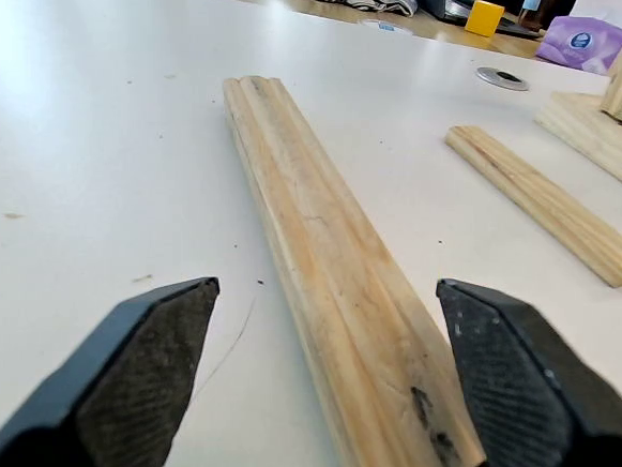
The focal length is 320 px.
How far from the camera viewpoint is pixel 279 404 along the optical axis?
0.095m

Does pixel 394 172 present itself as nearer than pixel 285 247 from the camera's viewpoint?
No

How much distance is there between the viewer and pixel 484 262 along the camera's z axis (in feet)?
0.485

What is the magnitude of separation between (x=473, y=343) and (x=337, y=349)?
1.38 inches

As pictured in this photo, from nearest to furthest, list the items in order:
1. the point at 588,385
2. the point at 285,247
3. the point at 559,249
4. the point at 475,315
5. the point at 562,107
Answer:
1. the point at 588,385
2. the point at 475,315
3. the point at 285,247
4. the point at 559,249
5. the point at 562,107

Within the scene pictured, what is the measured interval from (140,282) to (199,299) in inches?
1.72

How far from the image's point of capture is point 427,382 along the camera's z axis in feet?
0.281

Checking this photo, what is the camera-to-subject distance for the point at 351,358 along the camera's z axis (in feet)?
0.290

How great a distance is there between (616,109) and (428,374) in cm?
29.6

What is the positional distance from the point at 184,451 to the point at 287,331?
48mm

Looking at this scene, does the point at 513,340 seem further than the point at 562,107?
No

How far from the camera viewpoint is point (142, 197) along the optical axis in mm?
149

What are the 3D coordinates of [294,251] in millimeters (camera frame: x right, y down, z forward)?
(-6, 6, 113)

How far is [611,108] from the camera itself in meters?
0.254

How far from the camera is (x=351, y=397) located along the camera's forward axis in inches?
3.32

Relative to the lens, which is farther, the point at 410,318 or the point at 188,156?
the point at 188,156

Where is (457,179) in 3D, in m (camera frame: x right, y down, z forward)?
(0.091, -0.033, 0.201)

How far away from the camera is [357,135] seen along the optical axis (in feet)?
0.733

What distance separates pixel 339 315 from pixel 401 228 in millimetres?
78

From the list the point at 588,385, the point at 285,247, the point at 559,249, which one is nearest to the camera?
the point at 588,385

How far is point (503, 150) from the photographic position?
221 millimetres

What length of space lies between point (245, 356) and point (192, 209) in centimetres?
7.5

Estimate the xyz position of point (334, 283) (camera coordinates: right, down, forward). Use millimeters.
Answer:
(8, 17, 106)
